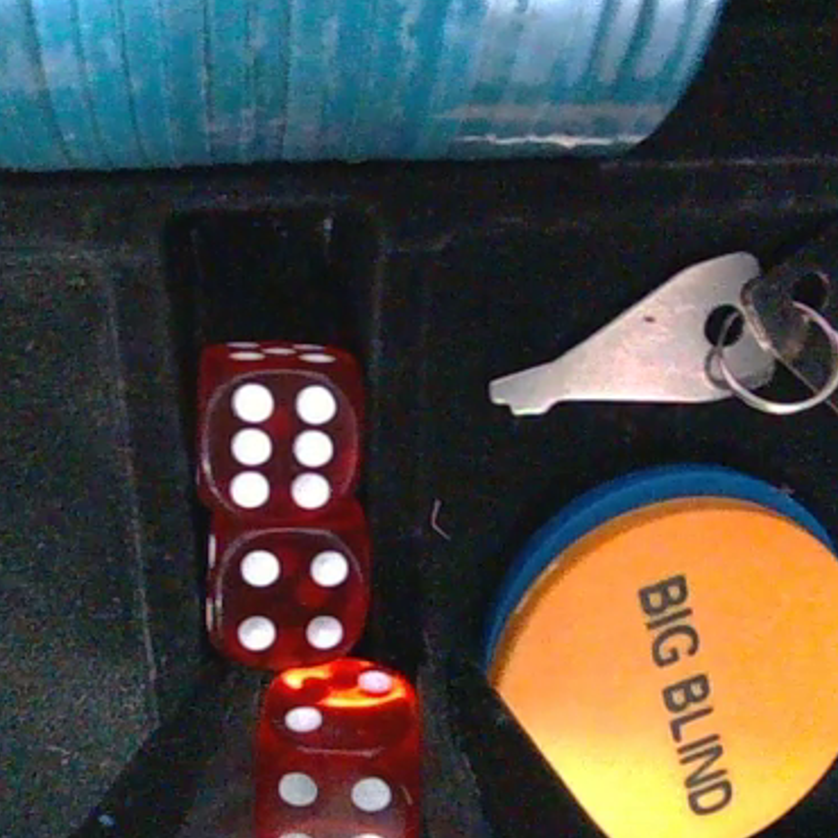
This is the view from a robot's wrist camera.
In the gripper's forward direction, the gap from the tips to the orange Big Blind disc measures 1.1 cm.
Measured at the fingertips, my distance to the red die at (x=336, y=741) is 1.1 cm.
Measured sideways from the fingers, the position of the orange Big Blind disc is 4.2 cm to the right.
